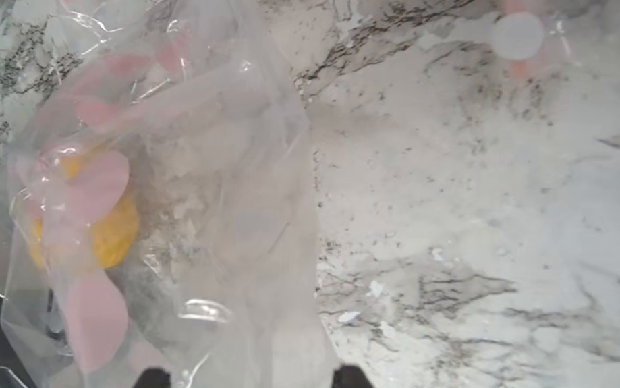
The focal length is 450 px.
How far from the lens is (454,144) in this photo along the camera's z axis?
0.212 meters

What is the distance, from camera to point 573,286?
0.665 ft

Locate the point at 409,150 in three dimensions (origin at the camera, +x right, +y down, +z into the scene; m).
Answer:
(0.045, -0.020, 0.221)

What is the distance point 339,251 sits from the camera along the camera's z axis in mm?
245

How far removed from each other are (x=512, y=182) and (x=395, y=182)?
0.048 m

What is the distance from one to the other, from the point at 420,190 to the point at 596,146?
67 millimetres

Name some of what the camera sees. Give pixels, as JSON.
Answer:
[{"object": "pear", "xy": [105, 227]}, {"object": "bag", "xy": [218, 169]}]

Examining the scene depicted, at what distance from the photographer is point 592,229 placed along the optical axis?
0.646ft

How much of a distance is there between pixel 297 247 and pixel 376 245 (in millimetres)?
44

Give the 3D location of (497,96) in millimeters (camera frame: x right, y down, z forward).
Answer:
(77, -39, 202)

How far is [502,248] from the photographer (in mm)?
211

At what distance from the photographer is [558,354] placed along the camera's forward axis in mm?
210

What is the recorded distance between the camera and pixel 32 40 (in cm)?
34.1

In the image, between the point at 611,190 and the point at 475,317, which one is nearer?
the point at 611,190

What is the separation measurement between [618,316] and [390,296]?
0.086 metres

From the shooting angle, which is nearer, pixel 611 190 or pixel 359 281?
pixel 611 190

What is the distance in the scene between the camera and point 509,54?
6.86 inches

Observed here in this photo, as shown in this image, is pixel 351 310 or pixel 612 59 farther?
pixel 351 310
